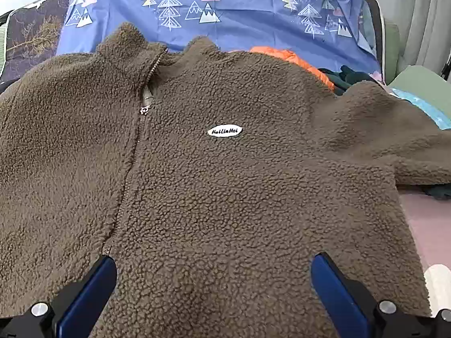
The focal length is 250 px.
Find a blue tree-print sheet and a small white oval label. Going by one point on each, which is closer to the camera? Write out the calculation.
Blue tree-print sheet: pixel (239, 14), depth: about 83.7 cm
Small white oval label: pixel (225, 131), depth: about 30.4 cm
Depths: 30.4 < 83.7
Answer: small white oval label
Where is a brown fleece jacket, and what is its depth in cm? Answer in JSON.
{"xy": [219, 187], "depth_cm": 24.1}
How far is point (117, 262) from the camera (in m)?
0.181
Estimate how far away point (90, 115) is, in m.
0.291
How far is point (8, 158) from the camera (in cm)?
24.1
